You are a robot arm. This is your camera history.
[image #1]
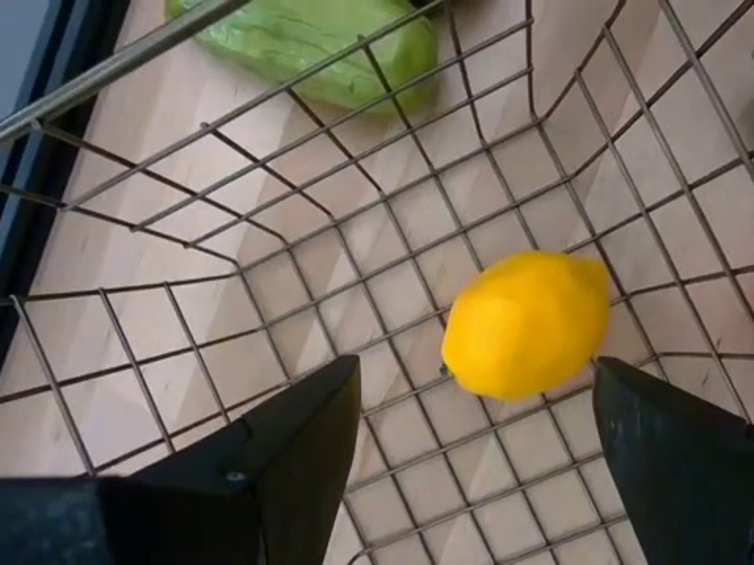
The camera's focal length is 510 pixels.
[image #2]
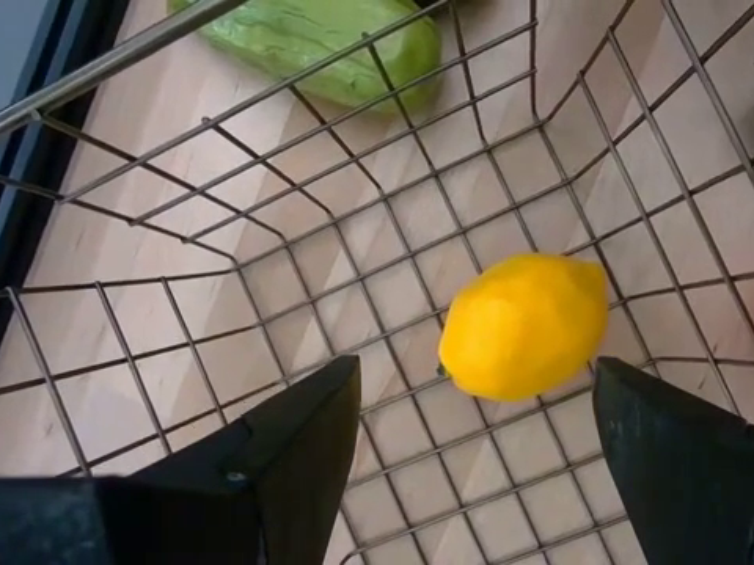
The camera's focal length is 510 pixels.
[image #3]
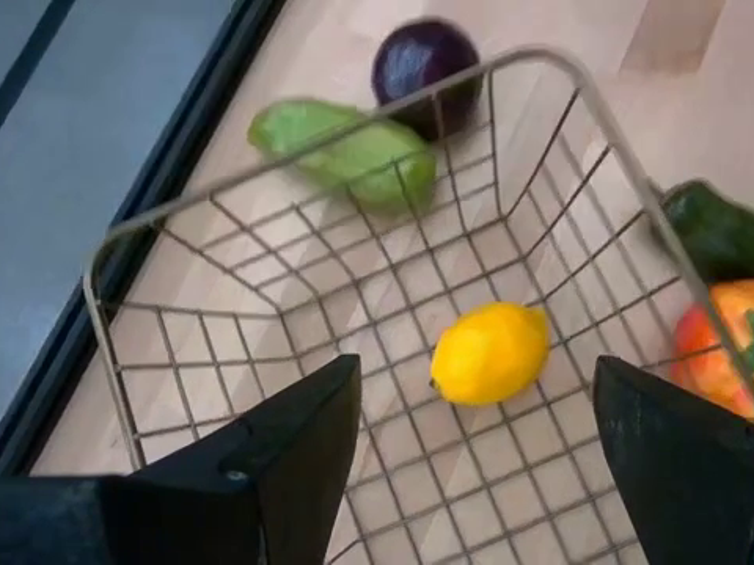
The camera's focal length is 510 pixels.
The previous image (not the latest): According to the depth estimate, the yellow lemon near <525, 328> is 182mm from the camera.
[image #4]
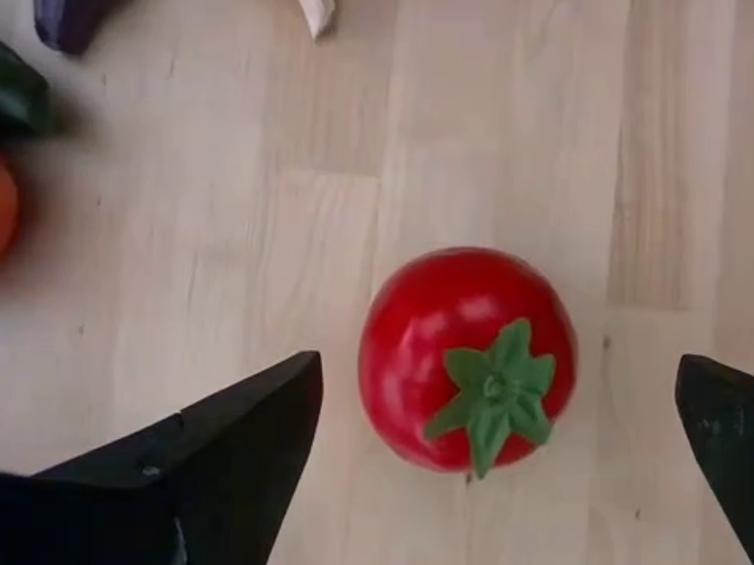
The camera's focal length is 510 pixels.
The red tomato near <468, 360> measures 64mm across.
